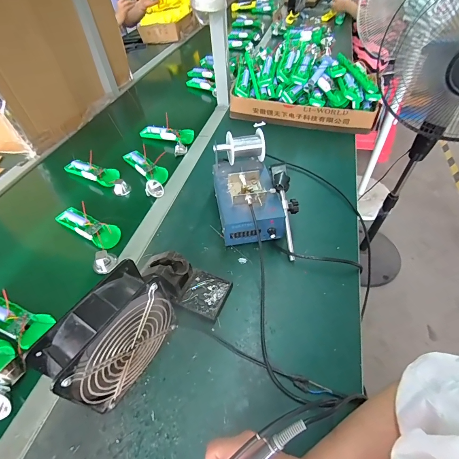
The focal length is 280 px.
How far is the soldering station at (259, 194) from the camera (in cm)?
55.1
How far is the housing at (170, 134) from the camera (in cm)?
79.4
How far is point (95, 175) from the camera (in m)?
0.68
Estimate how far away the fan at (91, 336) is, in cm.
36.0
